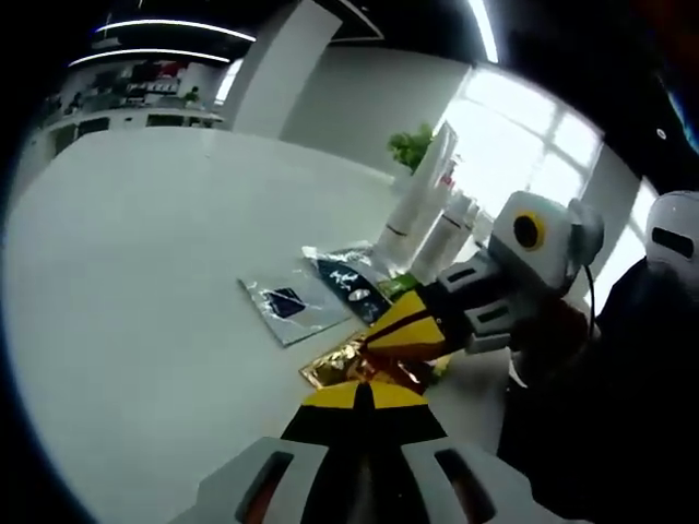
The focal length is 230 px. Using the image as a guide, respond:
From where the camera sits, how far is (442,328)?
143 mm

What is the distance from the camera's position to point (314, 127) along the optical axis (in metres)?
2.962

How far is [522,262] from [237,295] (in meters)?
0.201

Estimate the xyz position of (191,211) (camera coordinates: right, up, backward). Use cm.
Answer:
(-17.4, 6.7, -18.6)

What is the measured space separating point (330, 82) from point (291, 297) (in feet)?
12.837

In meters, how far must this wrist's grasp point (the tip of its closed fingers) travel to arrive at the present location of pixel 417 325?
0.049

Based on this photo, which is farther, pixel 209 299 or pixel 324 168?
pixel 324 168

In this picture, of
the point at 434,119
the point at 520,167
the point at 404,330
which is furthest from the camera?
the point at 434,119

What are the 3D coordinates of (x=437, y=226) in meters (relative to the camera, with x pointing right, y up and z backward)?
(0.093, 0.059, -0.264)

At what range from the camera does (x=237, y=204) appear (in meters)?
0.240

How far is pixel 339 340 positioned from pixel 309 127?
12.377ft

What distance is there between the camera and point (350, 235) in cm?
30.7

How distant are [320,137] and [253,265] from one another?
3475mm

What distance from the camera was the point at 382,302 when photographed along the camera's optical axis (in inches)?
7.95

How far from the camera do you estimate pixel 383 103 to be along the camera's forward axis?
2.356m

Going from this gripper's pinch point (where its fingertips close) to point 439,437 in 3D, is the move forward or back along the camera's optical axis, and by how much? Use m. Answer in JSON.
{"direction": "back", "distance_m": 0.065}

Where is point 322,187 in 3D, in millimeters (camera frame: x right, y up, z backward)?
(-80, 189, -465)

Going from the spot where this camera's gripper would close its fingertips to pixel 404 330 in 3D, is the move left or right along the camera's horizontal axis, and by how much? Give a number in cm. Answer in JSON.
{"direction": "right", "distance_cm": 3.1}

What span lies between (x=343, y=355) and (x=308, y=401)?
5.4 centimetres

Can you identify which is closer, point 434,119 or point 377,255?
point 377,255

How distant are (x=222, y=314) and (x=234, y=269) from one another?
1.86 inches

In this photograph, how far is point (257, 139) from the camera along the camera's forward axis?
76.9 cm

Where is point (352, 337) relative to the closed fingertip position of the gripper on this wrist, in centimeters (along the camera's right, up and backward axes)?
(-0.3, 0.8, -3.1)

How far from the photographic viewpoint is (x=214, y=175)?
0.283 meters

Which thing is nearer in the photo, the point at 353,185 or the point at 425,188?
the point at 425,188

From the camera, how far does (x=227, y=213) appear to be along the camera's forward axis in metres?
0.214

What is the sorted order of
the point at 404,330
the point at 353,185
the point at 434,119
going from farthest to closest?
1. the point at 434,119
2. the point at 353,185
3. the point at 404,330
